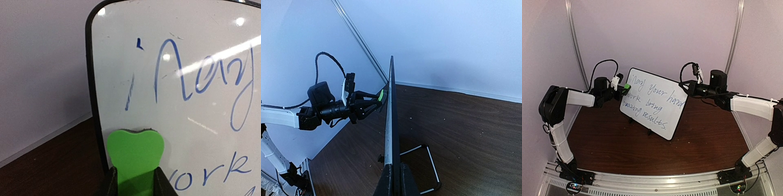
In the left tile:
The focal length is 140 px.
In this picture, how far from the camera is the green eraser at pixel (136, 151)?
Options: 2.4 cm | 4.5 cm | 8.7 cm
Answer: 8.7 cm
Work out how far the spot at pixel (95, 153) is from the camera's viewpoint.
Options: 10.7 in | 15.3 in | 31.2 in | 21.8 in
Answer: 10.7 in
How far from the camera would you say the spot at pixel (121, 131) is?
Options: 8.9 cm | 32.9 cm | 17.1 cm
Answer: 8.9 cm
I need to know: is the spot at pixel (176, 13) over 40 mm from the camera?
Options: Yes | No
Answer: Yes
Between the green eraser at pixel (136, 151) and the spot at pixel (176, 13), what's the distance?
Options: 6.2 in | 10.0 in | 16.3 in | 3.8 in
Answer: 3.8 in
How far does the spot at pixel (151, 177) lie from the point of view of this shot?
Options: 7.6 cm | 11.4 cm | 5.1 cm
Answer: 7.6 cm
